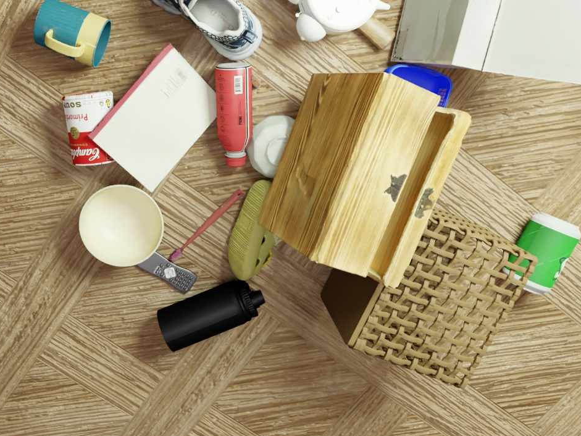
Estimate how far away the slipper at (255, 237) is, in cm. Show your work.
Opposite edges: (270, 182), (232, 273)
True size parallel to the image plane ≈ 18.3 cm
Apparent size = √((270 − 232)² + (273 − 182)²) = 99 px
Focal length ≈ 570 px
Distance = focal length × true size / apparent size = 570 × 18.3 / 99 = 105.4 cm
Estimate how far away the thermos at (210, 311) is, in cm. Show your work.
Opposite edges: (161, 332), (261, 292)
True size parallel to the image plane ≈ 20.7 cm
Apparent size = √((261 − 161)² + (332 − 292)²) = 108 px
Distance = focal length × true size / apparent size = 570 × 20.7 / 108 = 109.2 cm
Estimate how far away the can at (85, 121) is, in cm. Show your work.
Opposite edges: (88, 93), (88, 165)
True size parallel to the image plane ≈ 12.7 cm
Apparent size = 165 − 93 = 72 px
Distance = focal length × true size / apparent size = 570 × 12.7 / 72 = 100.5 cm
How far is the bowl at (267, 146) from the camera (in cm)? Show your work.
Opposite edges: (284, 115), (261, 174)
True size parallel to the image plane ≈ 11.4 cm
Apparent size = √((284 − 261)² + (174 − 115)²) = 63 px
Distance = focal length × true size / apparent size = 570 × 11.4 / 63 = 103.1 cm
